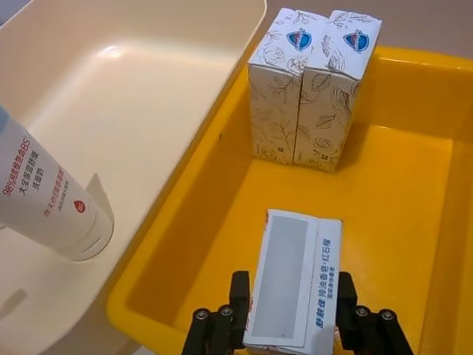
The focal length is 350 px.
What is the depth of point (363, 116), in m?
0.306
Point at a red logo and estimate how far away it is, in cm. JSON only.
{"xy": [78, 203], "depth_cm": 25.1}
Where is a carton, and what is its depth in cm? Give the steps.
Position in the image: (341, 54)
Edges: (302, 80), (356, 97)
Span in pixels = sqrt((356 - 302)^2 + (97 - 80)^2) = 57 px
Real span ≈ 3.5 cm
Distance from the camera = focal length * real span / span in pixels = 350 * 3.5 / 57 = 21.5 cm
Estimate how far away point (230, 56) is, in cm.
37.2
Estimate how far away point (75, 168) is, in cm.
33.2
